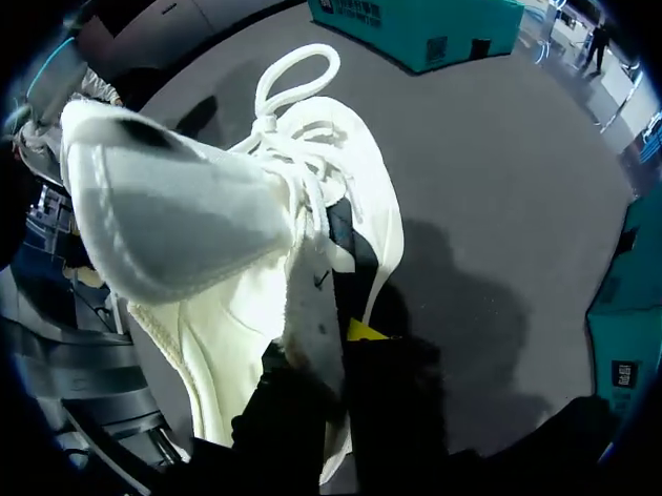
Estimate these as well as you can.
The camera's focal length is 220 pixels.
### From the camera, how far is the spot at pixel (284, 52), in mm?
306 millimeters.

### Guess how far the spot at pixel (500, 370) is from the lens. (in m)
0.144 meters.

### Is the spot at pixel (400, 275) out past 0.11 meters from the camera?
Yes.

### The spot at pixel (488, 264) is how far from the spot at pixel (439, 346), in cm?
8.8 centimeters.

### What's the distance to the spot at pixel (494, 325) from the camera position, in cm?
15.7 centimeters.

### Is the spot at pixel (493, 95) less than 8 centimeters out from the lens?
No.

